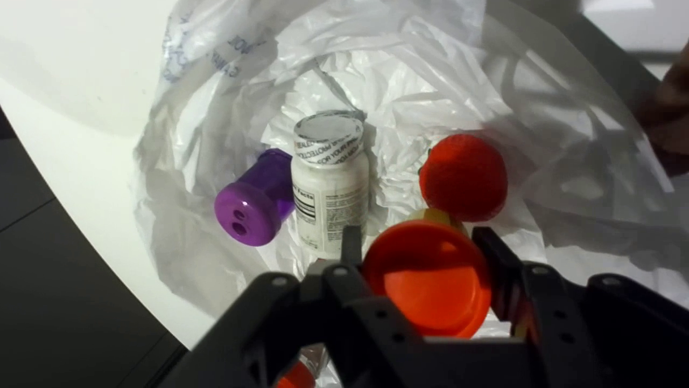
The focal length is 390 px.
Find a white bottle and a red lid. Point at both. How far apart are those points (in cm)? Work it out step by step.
White bottle: at (331, 200), depth ≈ 22.3 cm
Red lid: at (430, 281), depth ≈ 14.8 cm
Difference in the image plane ≈ 5.0 cm
Depth difference = 22.3 - 14.8 = 7.5 cm
Total distance = √(difference in the image plane² + depth difference²) = √(5.0² + 7.5²) = 9.0 cm
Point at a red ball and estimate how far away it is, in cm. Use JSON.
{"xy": [465, 178], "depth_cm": 18.0}
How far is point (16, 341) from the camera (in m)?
1.745
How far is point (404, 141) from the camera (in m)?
0.219
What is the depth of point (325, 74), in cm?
22.0
